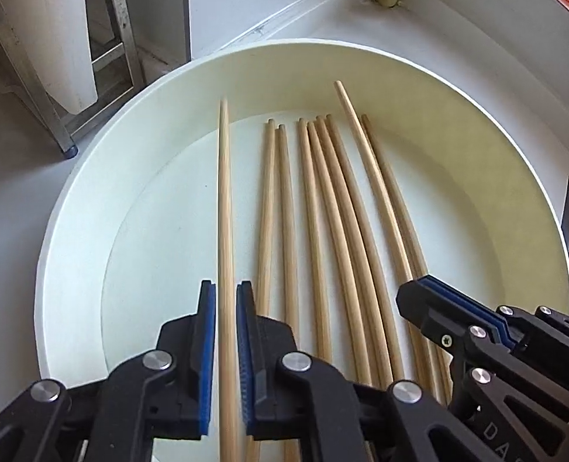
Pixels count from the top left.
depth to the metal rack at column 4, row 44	11.8 centimeters
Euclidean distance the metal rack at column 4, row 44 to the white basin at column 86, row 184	8.8 centimeters
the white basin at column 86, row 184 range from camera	14.4 centimeters
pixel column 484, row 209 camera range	23.7 centimeters
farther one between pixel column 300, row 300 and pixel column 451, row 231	pixel column 451, row 231
